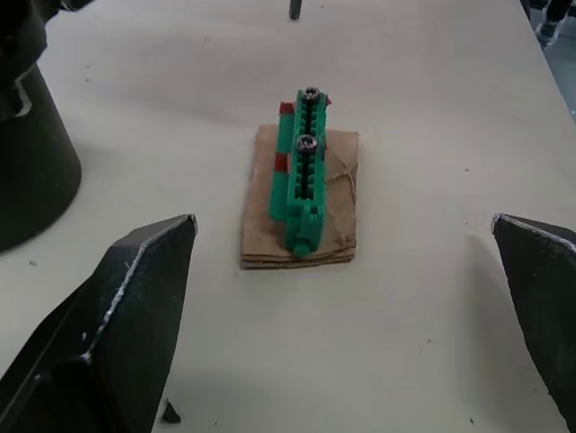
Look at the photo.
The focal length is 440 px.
Compare the point at 225,154 with the point at 403,430: which one is closer to the camera?
Answer:
In the comparison between the point at 225,154 and the point at 403,430, the closer to the camera is the point at 403,430.
Say which is more distant from the camera: the point at 170,380 or the point at 115,61.
Answer:
Of the point at 170,380 and the point at 115,61, the one farther from the camera is the point at 115,61.
Depth estimate for the point at 127,80, please.
Answer:
From where the picture was taken, the point at 127,80 is about 6.2 in away.
How far does the point at 14,169 lie from the point of view of this shot?
Answer:
The camera sees the point at 14,169 at a depth of 3.8 in.
How far off is the point at 341,426 from whoever took this picture?
Answer:
The point at 341,426 appears at a camera distance of 3.3 in.
Please give distance of the point at 127,80 from the point at 341,426.
Answer:
The vector from the point at 127,80 to the point at 341,426 has a length of 5.2 in.
Measure the straight-line distance from the point at 225,154 to the point at 14,169.
Answer:
Taking depth into account, the point at 225,154 and the point at 14,169 are 2.1 in apart.
